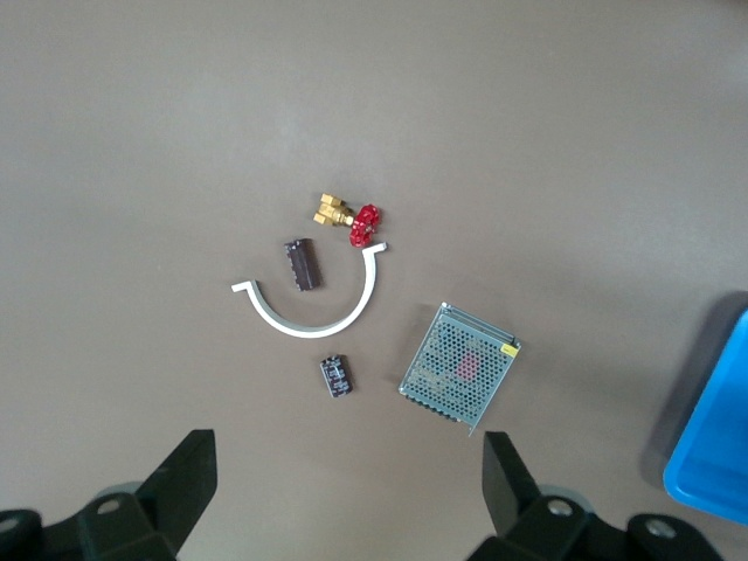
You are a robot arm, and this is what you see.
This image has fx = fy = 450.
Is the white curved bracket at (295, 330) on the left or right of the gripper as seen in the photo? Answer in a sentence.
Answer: It's left for the white curved bracket at (295, 330).
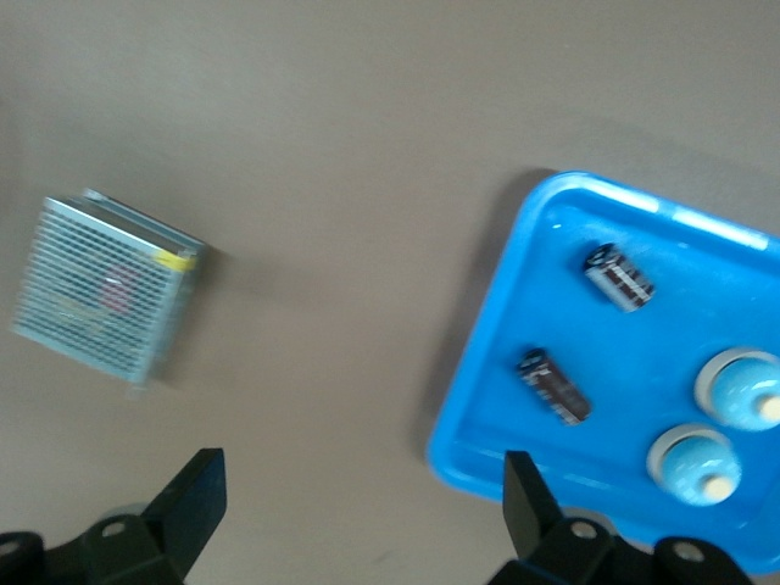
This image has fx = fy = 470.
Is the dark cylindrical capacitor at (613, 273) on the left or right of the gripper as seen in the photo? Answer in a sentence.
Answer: It's right for the dark cylindrical capacitor at (613, 273).
